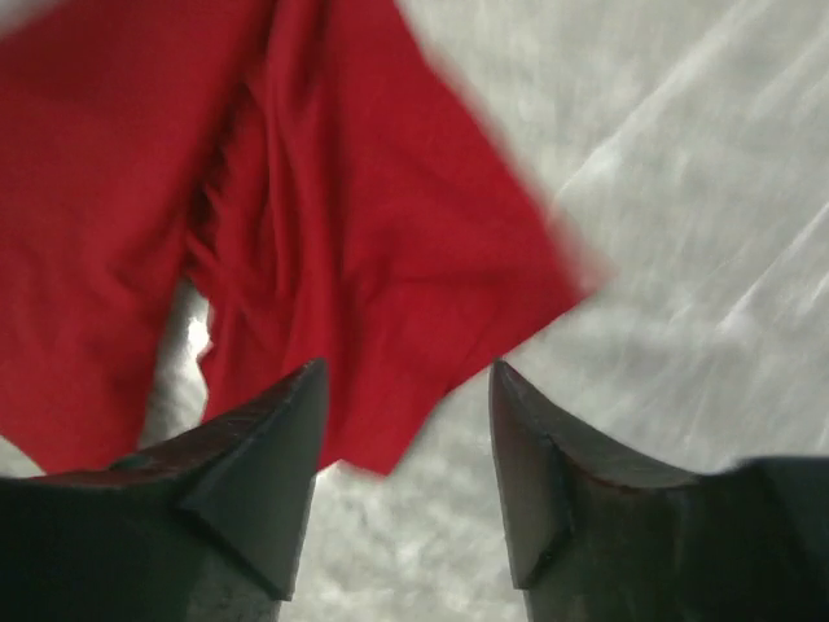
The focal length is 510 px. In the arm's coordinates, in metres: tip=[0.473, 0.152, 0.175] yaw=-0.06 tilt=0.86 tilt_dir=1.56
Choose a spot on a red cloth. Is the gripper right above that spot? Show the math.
Red cloth: at (358, 232)
Where the gripper would land: (430, 336)
Error right in the image ≈ -0.042 m
Error up in the image ≈ 0.059 m
Image right, in the arm's axes = (cos(yaw), sin(yaw)) = (cos(-0.06), sin(-0.06)) = (0.998, -0.060)
Image up, in the arm's axes = (-sin(yaw), cos(yaw)) = (0.060, 0.998)
Move = error right * image right + error up * image up = -0.042 * (0.998, -0.060) + 0.059 * (0.060, 0.998) = (-0.038, 0.061) m
New position = tip + move = (0.473, 0.152) + (-0.038, 0.061) = (0.435, 0.213) m
Length of the move = sqrt((-0.038)^2 + 0.061^2) = 0.072 m
Lined up (within 0.02 m)? 0.072 >= 0.02, so no
